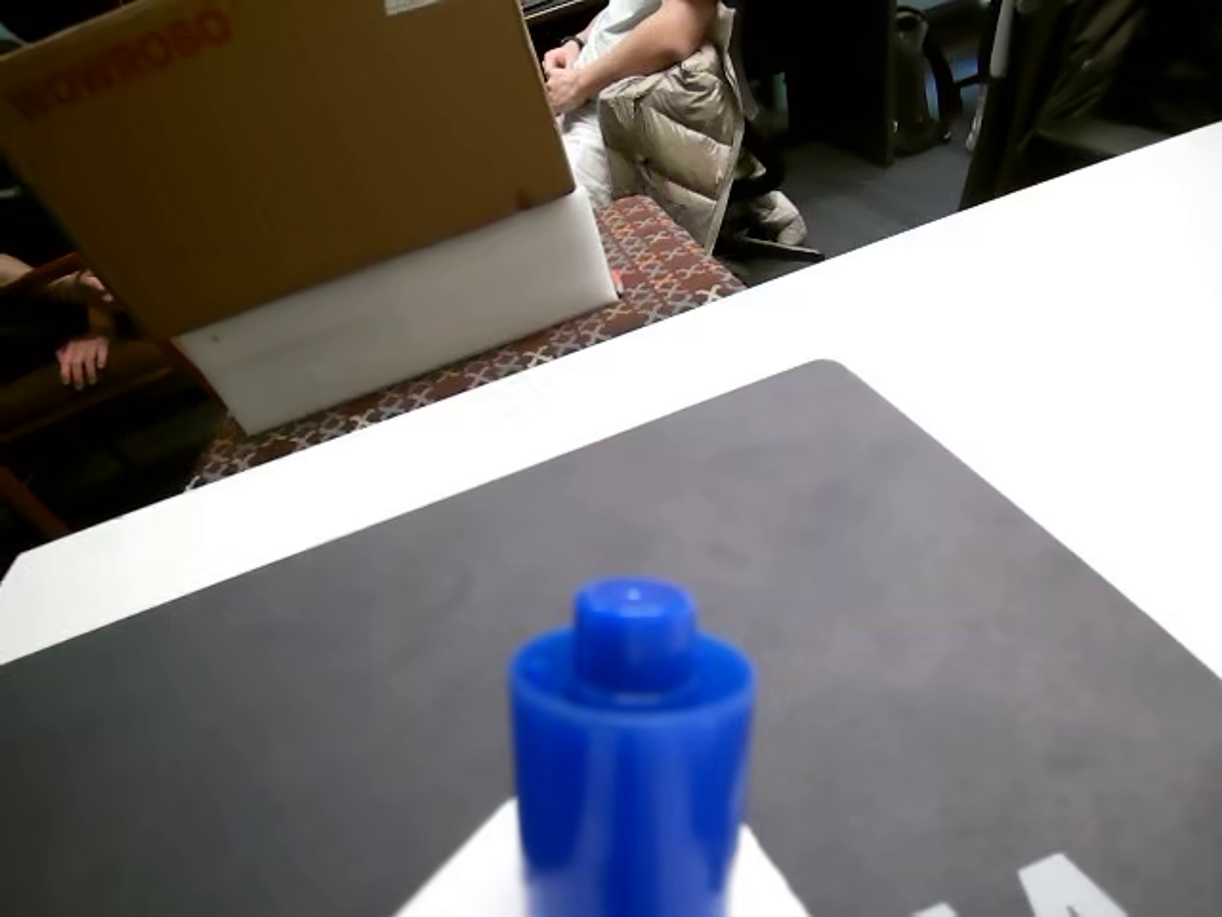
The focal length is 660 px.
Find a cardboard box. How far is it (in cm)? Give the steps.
Position in the image: (231, 153)
Edge pixels: (49, 207), (526, 36)
Size in pixels = √((526 - 49)² + (207 - 36)²) = 507 px
Actual size ≈ 38.7 cm
Depth = focal length · actual size / size in pixels = 660 · 38.7 / 507 = 50.4 cm
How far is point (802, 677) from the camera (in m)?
0.163
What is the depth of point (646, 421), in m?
0.260
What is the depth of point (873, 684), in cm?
15.7
